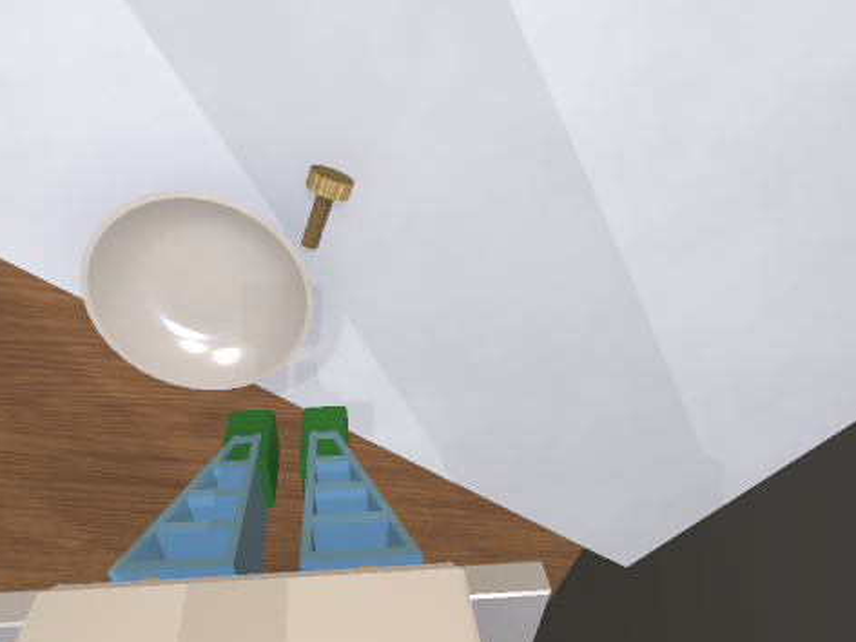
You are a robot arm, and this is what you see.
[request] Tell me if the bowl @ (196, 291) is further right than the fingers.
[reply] no
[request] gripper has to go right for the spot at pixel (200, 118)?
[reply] no
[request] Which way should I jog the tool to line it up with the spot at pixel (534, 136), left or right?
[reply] right
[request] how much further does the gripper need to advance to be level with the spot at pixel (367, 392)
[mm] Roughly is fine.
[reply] 124 mm
